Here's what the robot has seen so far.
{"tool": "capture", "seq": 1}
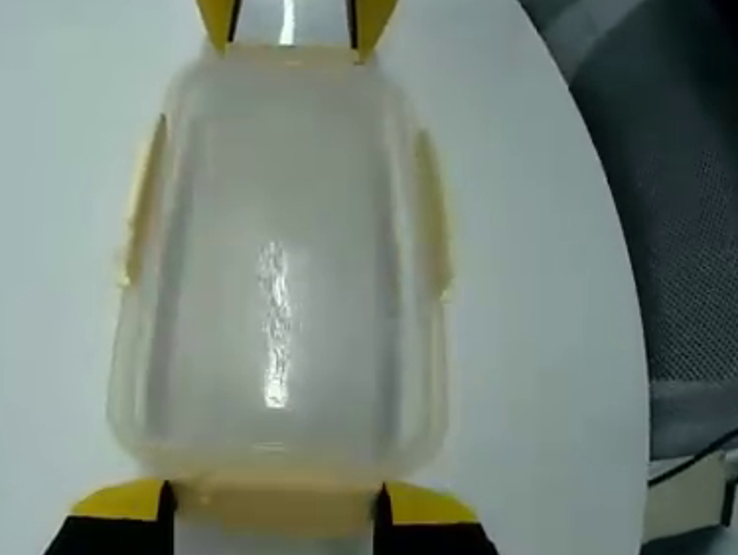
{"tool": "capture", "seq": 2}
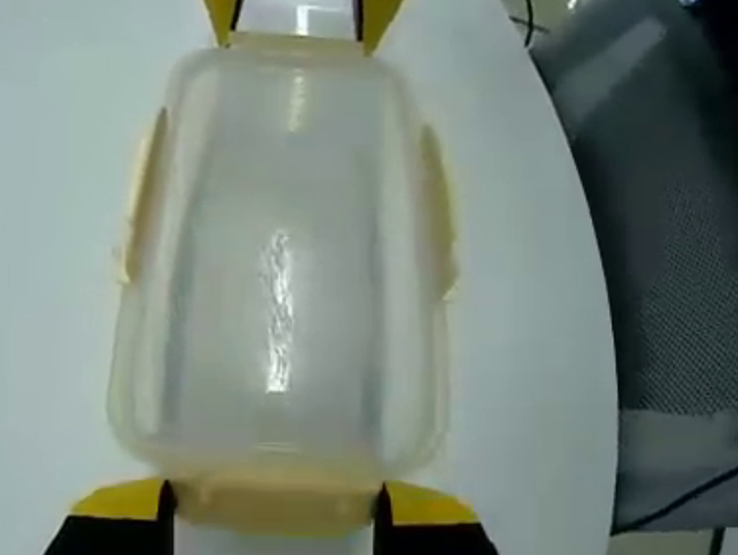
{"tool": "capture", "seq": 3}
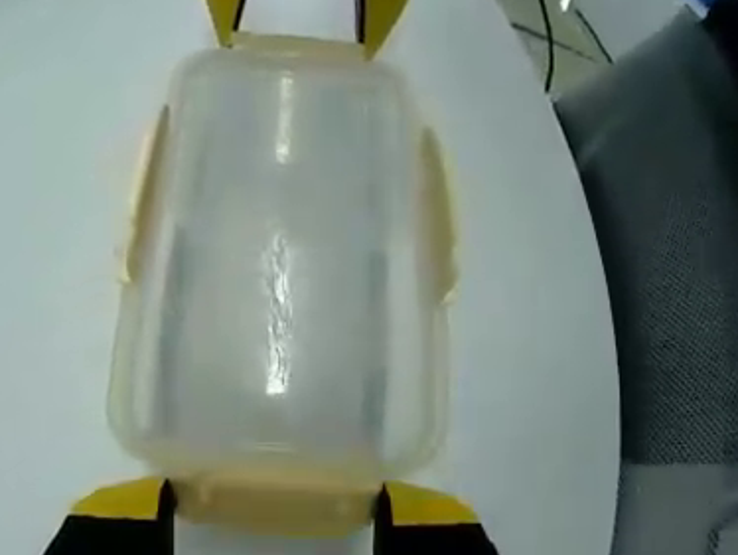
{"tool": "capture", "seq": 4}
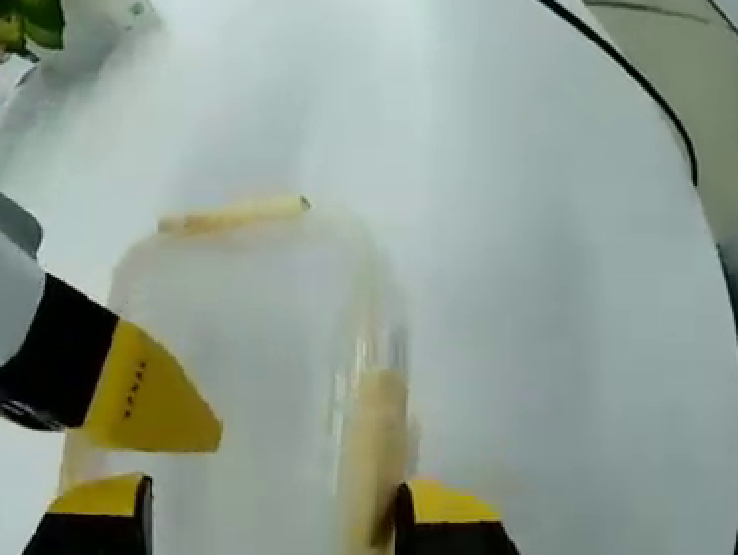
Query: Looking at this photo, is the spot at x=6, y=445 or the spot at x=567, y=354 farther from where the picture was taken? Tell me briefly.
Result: The spot at x=6, y=445 is farther.
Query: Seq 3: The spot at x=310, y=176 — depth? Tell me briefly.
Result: 195 mm or so.
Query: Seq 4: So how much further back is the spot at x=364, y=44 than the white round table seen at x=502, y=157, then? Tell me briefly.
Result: Approximately 65 mm.
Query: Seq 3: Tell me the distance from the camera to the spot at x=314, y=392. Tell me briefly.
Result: Its depth is about 168 mm.
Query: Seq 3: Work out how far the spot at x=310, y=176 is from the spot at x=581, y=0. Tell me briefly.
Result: Looks like 3251 mm.
